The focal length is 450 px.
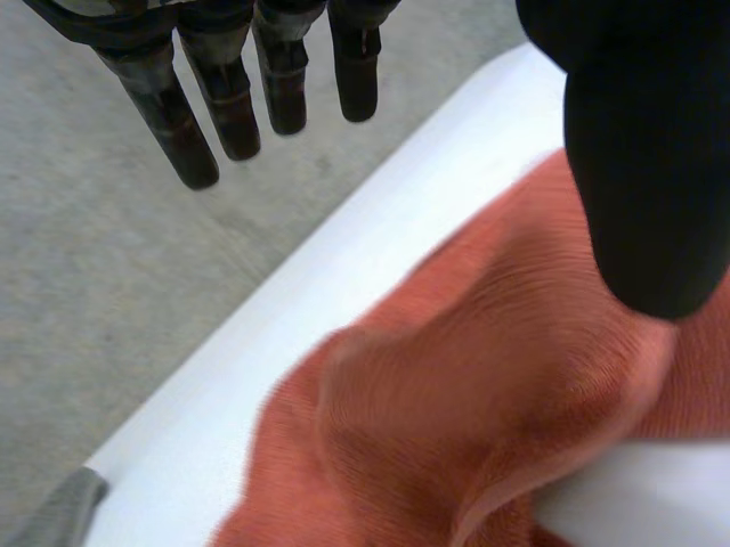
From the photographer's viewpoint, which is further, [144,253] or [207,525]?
[144,253]

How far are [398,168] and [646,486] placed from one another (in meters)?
0.61

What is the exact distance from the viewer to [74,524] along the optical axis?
16.32 inches

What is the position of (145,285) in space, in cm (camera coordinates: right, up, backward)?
(-31.1, -1.2, -62.8)

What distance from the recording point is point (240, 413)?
41.4cm

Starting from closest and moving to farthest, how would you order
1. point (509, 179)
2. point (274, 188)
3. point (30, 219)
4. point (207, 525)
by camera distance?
point (207, 525), point (509, 179), point (30, 219), point (274, 188)

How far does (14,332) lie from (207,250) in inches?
10.10

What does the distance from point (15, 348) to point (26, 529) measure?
9.29 inches

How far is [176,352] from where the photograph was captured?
653 mm

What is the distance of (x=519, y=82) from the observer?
25.81 inches

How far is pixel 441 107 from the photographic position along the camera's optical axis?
34.39 inches

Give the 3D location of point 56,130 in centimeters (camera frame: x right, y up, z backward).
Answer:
(-39.5, 18.8, -56.6)

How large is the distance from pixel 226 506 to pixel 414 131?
0.72 metres

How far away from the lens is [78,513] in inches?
16.72

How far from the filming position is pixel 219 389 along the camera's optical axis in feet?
1.61

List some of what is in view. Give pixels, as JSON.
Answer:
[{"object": "orange towel", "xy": [492, 388]}]

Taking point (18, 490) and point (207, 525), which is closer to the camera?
point (207, 525)

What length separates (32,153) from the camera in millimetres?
555
